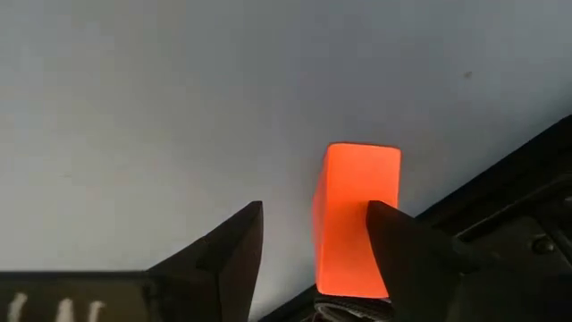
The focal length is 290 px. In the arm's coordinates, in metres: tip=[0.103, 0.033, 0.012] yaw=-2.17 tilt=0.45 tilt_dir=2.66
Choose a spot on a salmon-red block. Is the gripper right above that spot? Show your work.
Salmon-red block: pixel (356, 215)
Going straight down, the gripper lands at: (313, 201)
Error right in the image ≈ 0.015 m
Error up in the image ≈ -0.001 m
Image right, in the arm's axes = (cos(yaw), sin(yaw)) = (cos(-2.17), sin(-2.17)) = (-0.564, -0.826)
Image up, in the arm's axes = (-sin(yaw), cos(yaw)) = (0.826, -0.564)
Move = error right · image right + error up · image up = 0.015 · (-0.564, -0.826) + (-0.001) · (0.826, -0.564) = (-0.009, -0.012) m
Target = tip + move = (0.103, 0.033) + (-0.009, -0.012) = (0.094, 0.021) m
Length of the move = √((-0.009)² + (-0.012)²) = 0.015 m
Lined up (within 0.02 m)? 0.015 < 0.02, so yes
